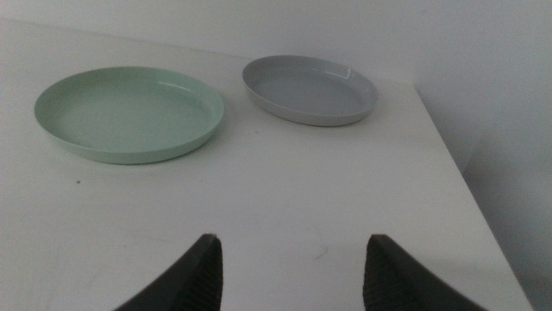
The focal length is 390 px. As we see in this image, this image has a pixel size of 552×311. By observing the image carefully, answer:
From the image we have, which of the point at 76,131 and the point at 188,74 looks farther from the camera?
the point at 188,74

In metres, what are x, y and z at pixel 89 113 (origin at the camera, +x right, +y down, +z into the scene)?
(-0.199, -0.044, 0.418)

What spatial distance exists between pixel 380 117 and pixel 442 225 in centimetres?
19.9

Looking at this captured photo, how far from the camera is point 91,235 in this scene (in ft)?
0.95

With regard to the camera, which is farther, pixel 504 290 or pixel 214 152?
pixel 214 152

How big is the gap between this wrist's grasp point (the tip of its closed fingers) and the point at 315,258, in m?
0.19

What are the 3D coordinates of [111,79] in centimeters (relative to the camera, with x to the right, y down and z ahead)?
(-20.2, -9.3, 48.1)

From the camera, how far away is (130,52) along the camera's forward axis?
57.6cm

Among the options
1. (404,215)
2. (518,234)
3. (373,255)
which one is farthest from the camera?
(518,234)

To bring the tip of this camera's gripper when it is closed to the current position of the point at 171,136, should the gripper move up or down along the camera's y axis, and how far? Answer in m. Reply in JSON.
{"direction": "up", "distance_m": 0.050}

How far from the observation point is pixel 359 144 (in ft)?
1.50

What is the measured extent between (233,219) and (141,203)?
0.253ft

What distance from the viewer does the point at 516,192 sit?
57.0 centimetres

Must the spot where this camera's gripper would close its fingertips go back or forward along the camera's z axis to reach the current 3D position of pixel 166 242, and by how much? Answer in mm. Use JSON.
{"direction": "forward", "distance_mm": 176}

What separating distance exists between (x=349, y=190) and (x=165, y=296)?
31.7cm

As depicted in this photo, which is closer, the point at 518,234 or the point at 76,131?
the point at 76,131

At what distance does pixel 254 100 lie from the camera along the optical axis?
0.50 metres

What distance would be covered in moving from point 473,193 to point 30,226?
25.25 inches

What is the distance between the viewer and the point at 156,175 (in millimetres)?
355

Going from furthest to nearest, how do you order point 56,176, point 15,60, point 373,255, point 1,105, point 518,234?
point 518,234 → point 15,60 → point 1,105 → point 56,176 → point 373,255

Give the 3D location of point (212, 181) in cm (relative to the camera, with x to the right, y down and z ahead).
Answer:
(-5.9, 2.5, 36.0)

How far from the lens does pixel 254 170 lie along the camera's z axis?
15.11 inches

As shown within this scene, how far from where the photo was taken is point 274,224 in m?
0.33

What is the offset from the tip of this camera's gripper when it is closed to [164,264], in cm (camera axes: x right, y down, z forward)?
(-8.6, 4.6, 15.9)

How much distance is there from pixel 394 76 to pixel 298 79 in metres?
0.16

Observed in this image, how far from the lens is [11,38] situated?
1.811 feet
